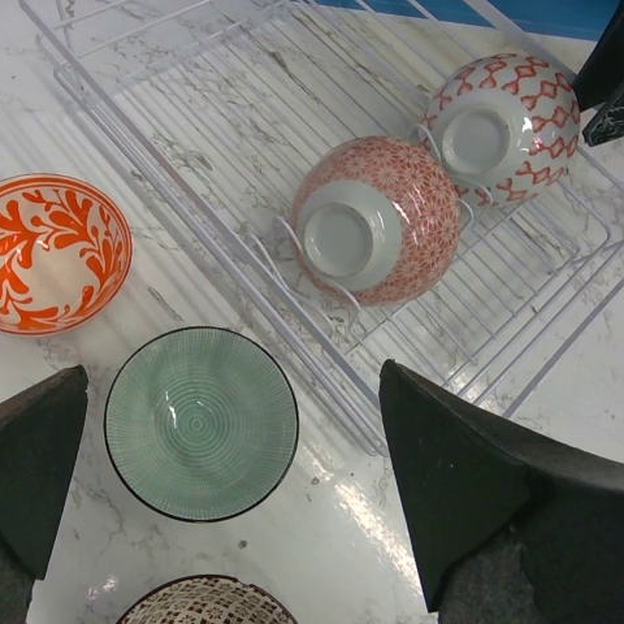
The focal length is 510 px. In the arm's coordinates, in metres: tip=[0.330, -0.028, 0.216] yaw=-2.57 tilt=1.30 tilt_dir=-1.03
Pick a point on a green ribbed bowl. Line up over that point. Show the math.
Green ribbed bowl: at (202, 421)
Going straight down, the gripper lands at: (203, 466)
Error right in the image ≈ -0.001 m
Error up in the image ≈ 0.029 m
Image right, in the arm's axes = (cos(yaw), sin(yaw)) = (cos(-2.57), sin(-2.57)) = (-0.841, -0.541)
Image up, in the arm's axes = (-sin(yaw), cos(yaw)) = (0.541, -0.841)
Move = error right · image right + error up · image up = -0.001 · (-0.841, -0.541) + 0.029 · (0.541, -0.841) = (0.017, -0.024) m
New position = tip + move = (0.330, -0.028) + (0.017, -0.024) = (0.347, -0.052) m
Length of the move = √(0.017² + (-0.024)²) = 0.029 m
Lined up already (within 0.02 m)? 0.029 ≥ 0.02, so no
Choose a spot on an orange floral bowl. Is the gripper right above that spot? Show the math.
Orange floral bowl: at (35, 259)
Going straight down, the gripper lands at: (203, 466)
Error right in the image ≈ -0.122 m
Error up in the image ≈ 0.139 m
Image right, in the arm's axes = (cos(yaw), sin(yaw)) = (cos(-2.57), sin(-2.57)) = (-0.841, -0.541)
Image up, in the arm's axes = (-sin(yaw), cos(yaw)) = (0.541, -0.841)
Move = error right · image right + error up · image up = -0.122 · (-0.841, -0.541) + 0.139 · (0.541, -0.841) = (0.178, -0.051) m
New position = tip + move = (0.330, -0.028) + (0.178, -0.051) = (0.508, -0.079) m
Length of the move = √(0.178² + (-0.051)²) = 0.185 m
Lined up (within 0.02 m)? 0.185 ≥ 0.02, so no
